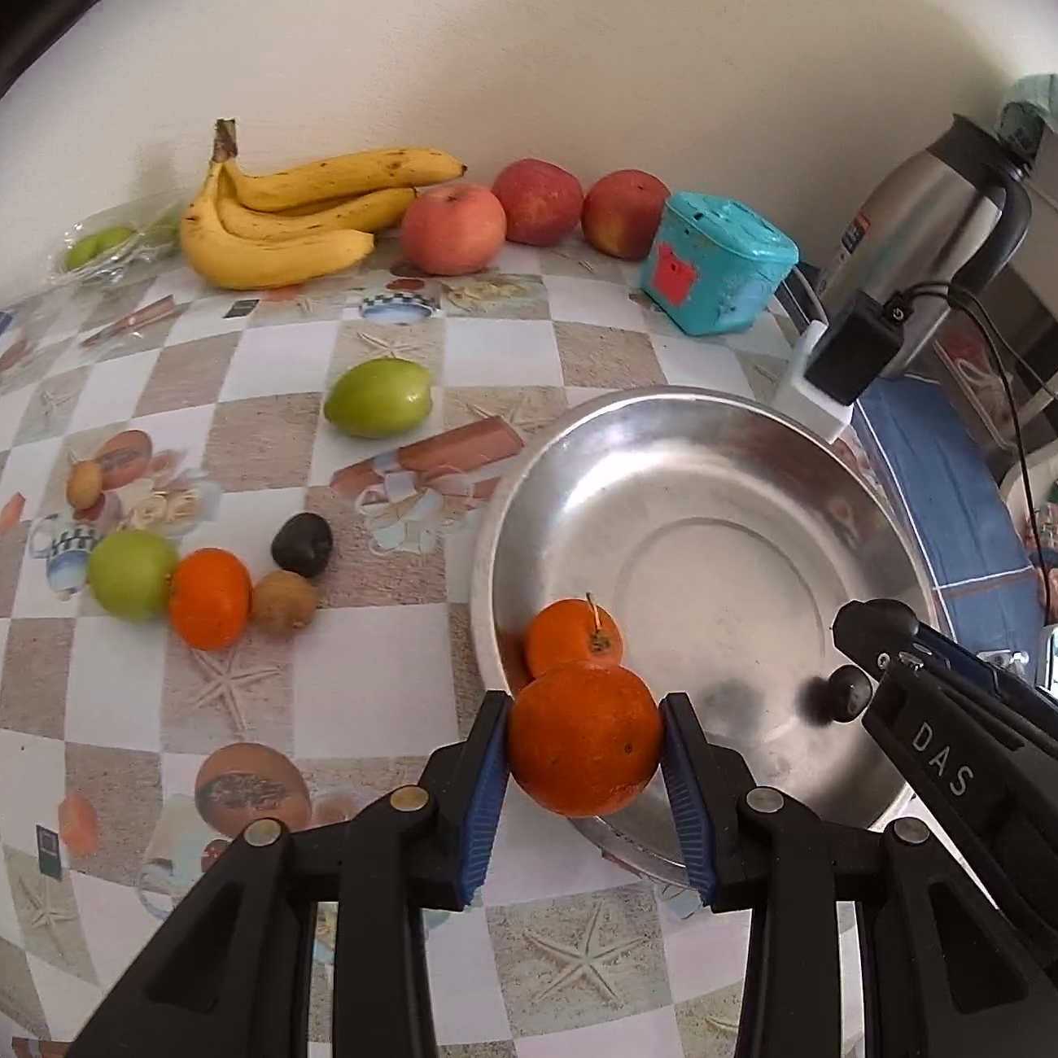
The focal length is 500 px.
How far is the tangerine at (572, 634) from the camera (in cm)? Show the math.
Actual size: about 3.4 cm
Edge pixels: (524, 642), (617, 627)
Apparent size = sqrt((617 - 524)^2 + (642 - 627)^2) = 94 px
Distance from the camera = focal length * actual size / apparent size = 500 * 3.4 / 94 = 18.1 cm
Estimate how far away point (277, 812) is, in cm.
14.7
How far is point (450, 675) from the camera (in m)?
0.187
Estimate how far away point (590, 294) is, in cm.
31.0
